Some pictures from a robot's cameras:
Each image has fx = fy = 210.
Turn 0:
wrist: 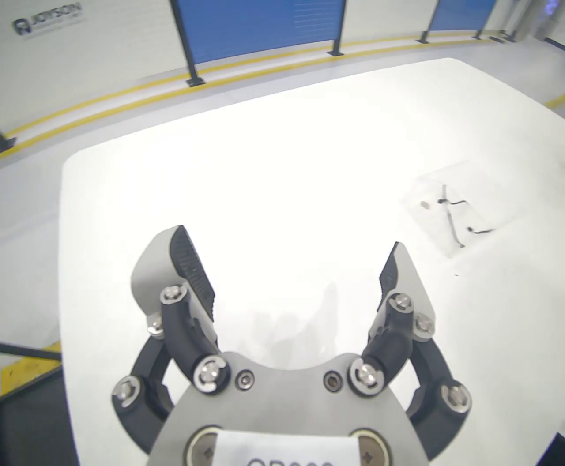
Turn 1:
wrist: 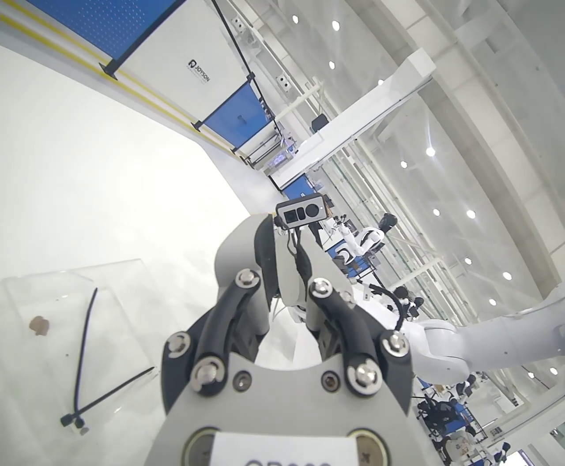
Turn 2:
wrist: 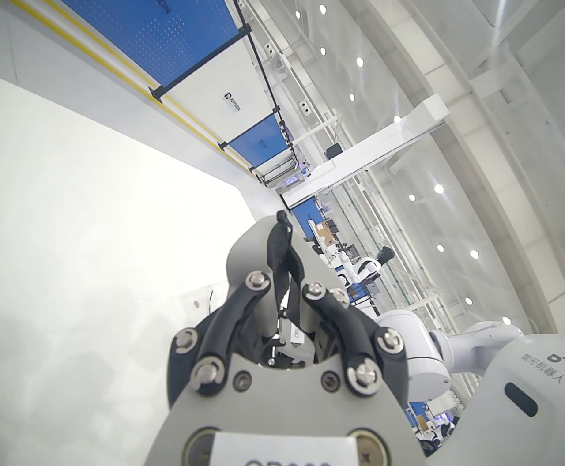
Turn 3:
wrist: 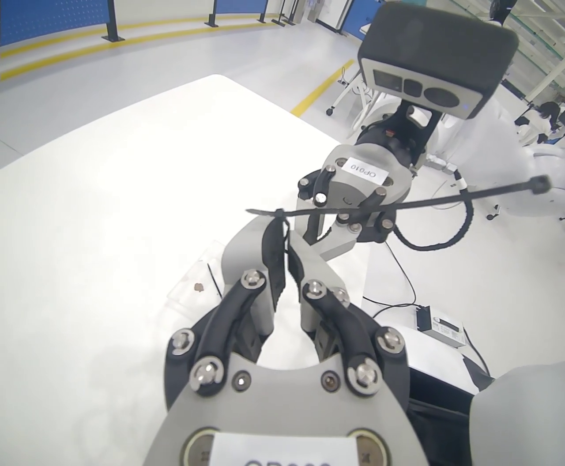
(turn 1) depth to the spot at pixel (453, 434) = 3.392m
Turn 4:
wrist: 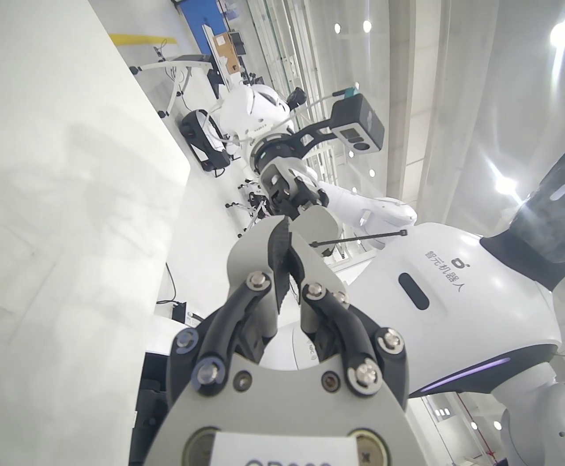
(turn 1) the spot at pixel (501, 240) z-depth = 4.090m
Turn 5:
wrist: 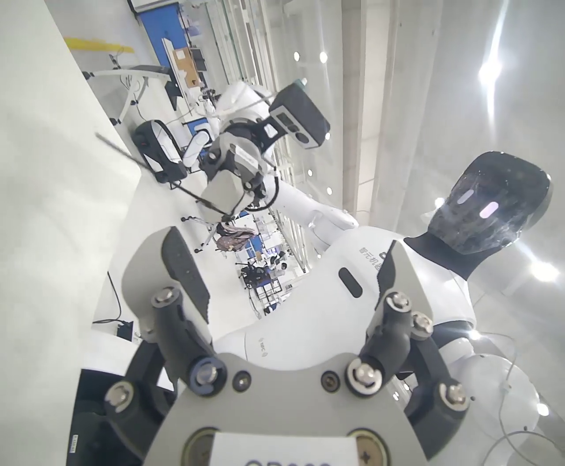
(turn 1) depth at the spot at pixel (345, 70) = 4.603m
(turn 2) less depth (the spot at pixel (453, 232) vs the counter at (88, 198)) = the counter at (88, 198)
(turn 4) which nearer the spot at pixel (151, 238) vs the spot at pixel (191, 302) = the spot at pixel (151, 238)
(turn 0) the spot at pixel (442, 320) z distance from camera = 0.195m
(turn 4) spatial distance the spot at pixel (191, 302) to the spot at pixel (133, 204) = 1.338m
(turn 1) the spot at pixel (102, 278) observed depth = 0.184m
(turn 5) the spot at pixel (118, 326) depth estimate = 1.100m
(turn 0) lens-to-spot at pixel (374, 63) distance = 2.084m
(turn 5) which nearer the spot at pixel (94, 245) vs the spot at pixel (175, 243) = the spot at pixel (175, 243)
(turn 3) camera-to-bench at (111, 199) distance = 0.308m
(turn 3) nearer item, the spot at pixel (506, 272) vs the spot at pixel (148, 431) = the spot at pixel (148, 431)
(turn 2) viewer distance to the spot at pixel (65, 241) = 0.213m
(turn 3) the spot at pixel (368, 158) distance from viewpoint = 0.178m
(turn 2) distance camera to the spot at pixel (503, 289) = 4.118m
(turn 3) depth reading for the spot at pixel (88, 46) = 1.529m
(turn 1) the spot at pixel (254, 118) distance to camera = 3.791m
